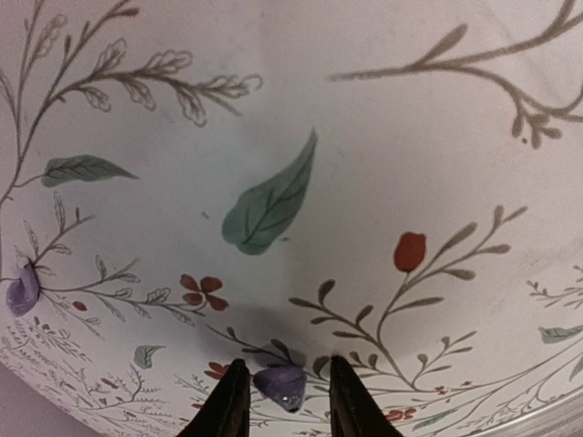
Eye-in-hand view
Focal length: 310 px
### Is the spot at x=549, y=172 or the spot at x=91, y=223 the nearer one?
The spot at x=549, y=172 is nearer.

### distance from camera to the spot at x=45, y=170? Use centimetres.
Estimated at 6.6 centimeters.

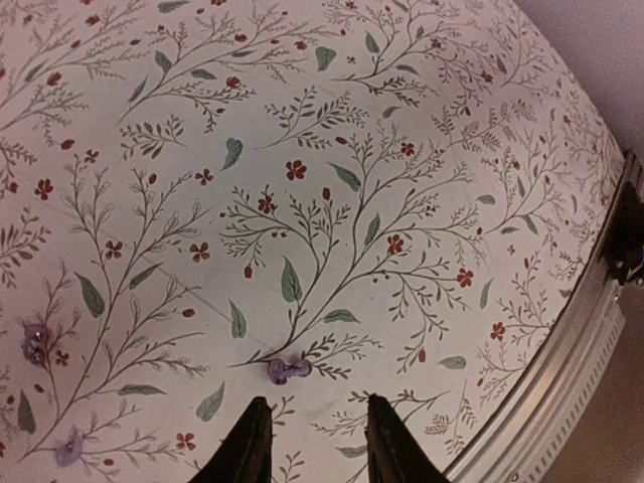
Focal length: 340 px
### Is the spot at x=494, y=272 or the spot at x=136, y=129 the nearer one?
The spot at x=136, y=129 is nearer.

### distance from camera to the spot at x=219, y=184? Use centimetres.
Estimated at 23.8 centimeters.

